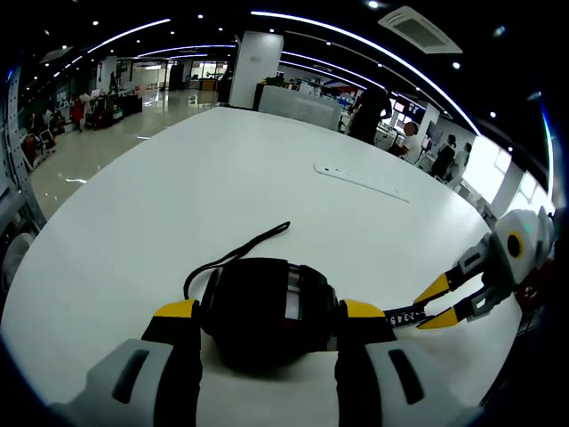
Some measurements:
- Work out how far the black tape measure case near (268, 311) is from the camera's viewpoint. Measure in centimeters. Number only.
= 8.5
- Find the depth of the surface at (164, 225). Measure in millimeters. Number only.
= 213
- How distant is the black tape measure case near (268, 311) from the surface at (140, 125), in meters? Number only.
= 3.874
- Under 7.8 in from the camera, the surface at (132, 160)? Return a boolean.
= false
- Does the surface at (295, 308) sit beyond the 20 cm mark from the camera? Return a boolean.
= false
